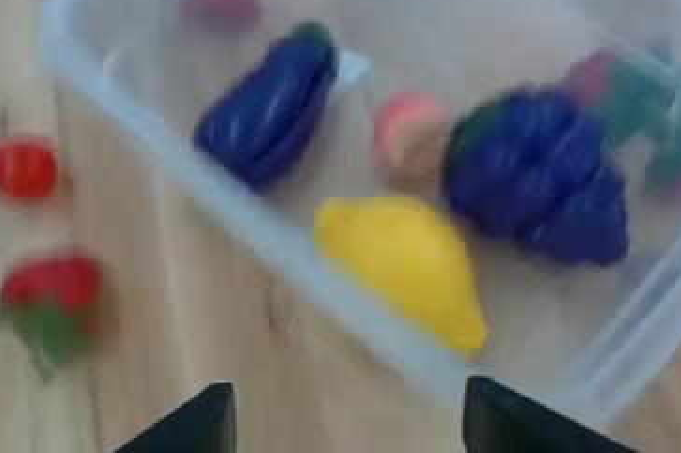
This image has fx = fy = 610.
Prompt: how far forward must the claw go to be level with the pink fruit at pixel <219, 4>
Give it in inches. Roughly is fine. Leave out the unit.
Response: 8

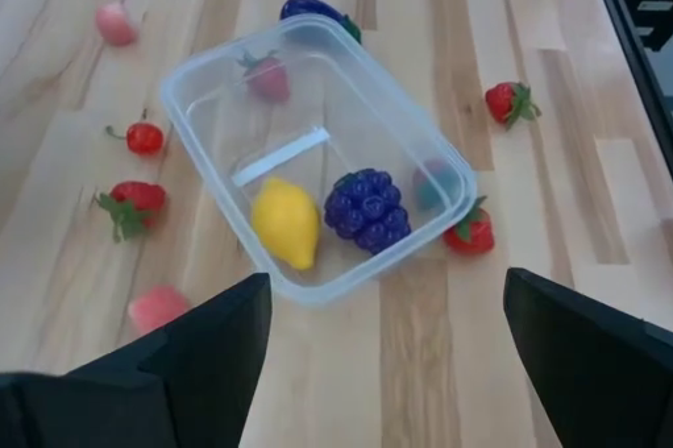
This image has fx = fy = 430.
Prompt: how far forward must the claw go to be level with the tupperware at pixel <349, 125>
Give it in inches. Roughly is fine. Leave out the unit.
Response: 9

